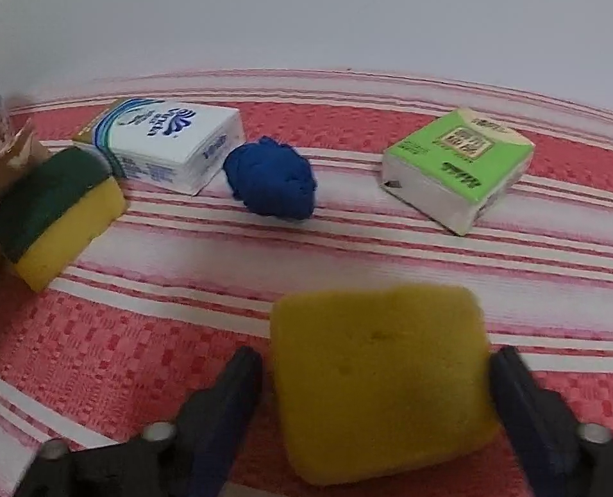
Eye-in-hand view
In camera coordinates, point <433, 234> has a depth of 7.1 inches.
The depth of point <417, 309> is 4.5 inches.
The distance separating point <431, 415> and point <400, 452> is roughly 0.5 inches.
